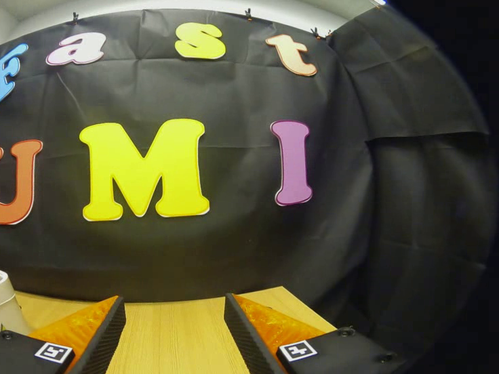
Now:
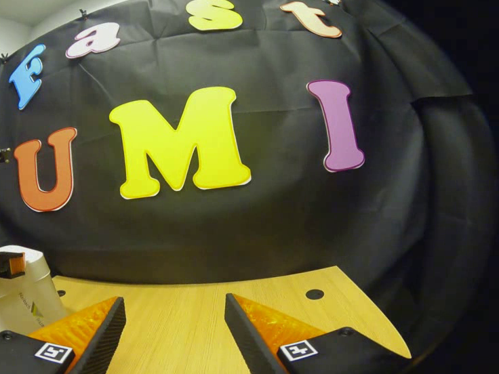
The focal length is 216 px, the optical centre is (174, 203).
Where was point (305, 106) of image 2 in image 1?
[265, 144]
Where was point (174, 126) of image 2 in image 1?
[143, 153]
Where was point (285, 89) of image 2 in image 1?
[250, 126]
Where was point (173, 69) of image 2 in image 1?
[149, 94]
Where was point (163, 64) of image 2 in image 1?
[140, 88]
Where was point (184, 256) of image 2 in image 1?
[141, 277]
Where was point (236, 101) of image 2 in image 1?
[204, 135]
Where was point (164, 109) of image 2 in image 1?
[135, 135]
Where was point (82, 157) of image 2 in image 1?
[46, 173]
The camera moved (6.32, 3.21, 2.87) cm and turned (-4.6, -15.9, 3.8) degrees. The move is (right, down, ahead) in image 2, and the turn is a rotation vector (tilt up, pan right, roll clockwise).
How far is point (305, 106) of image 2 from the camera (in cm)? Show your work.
Match in image 1: (265, 144)
Lens distortion: too large to triangulate
Depth by eye: about 47.4 cm
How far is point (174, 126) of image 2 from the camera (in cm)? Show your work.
Match in image 1: (143, 153)
Lens distortion: too large to triangulate
Depth by eye: about 57.5 cm
